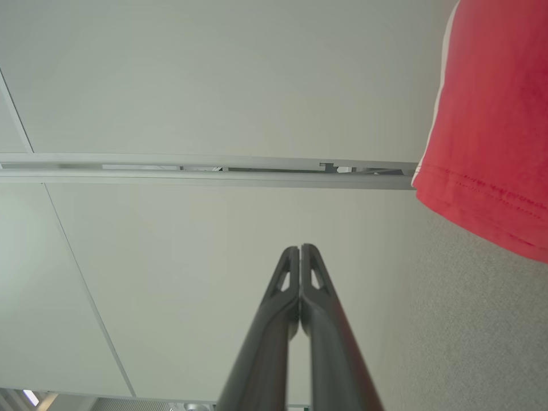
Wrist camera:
1. How far does the camera sit from pixel column 234, row 186?
a) 776 millimetres
b) 1576 millimetres
c) 188 millimetres
d) 382 millimetres
a) 776 millimetres
2. How far does the camera sit from pixel column 71, row 22?
a) 1416 millimetres
b) 680 millimetres
c) 327 millimetres
d) 157 millimetres
b) 680 millimetres
3. How much extra depth does pixel column 19, row 378 have over pixel column 355, row 305?
a) 103 millimetres
b) 216 millimetres
c) 49 millimetres
d) 453 millimetres
d) 453 millimetres
4. Which is further off, pixel column 117, row 302 or pixel column 117, row 366?
a) pixel column 117, row 302
b) pixel column 117, row 366
b) pixel column 117, row 366
5. I'd like the distance from the camera to pixel column 36, row 354.
a) 1210 millimetres
b) 2655 millimetres
a) 1210 millimetres
6. Estimate the true distance between pixel column 234, row 186 and pixel column 36, row 354.
a) 1234 millimetres
b) 556 millimetres
c) 828 millimetres
a) 1234 millimetres
